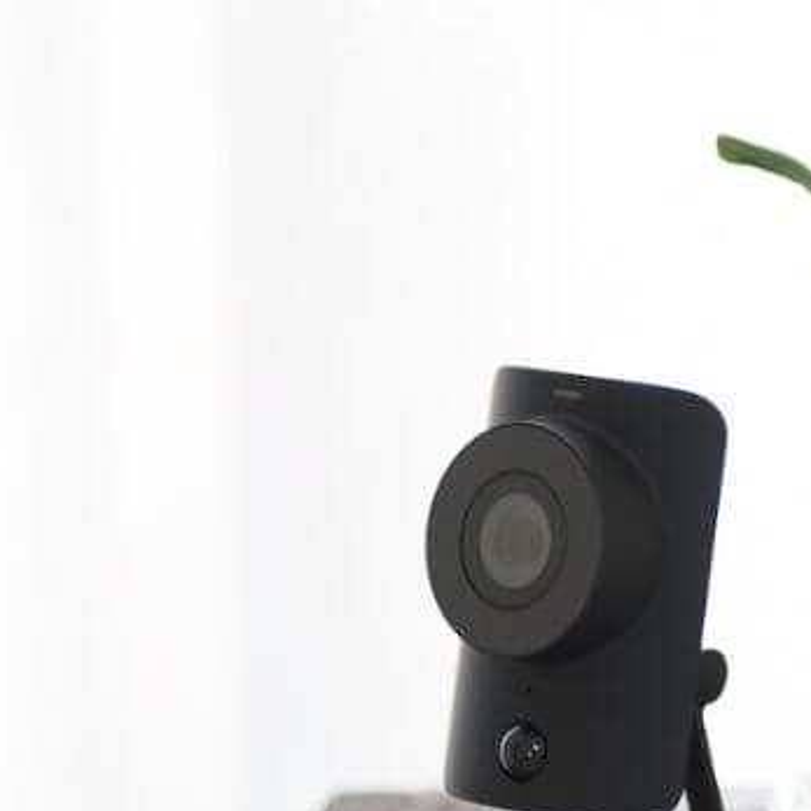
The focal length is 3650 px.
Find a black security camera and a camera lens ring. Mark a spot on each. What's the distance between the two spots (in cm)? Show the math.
Black security camera: pixel (590, 662), depth ≈ 74.7 cm
Camera lens ring: pixel (583, 529), depth ≈ 73.1 cm
Gap across the image ≈ 2.7 cm
Depth gap = 74.7 − 73.1 = 1.6 cm
Total distance = √(gap across the image² + depth gap²) = √(2.7² + 1.6²) = 3.1 cm
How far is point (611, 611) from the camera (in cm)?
73.8
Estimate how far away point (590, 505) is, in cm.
73.0
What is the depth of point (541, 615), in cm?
73.7
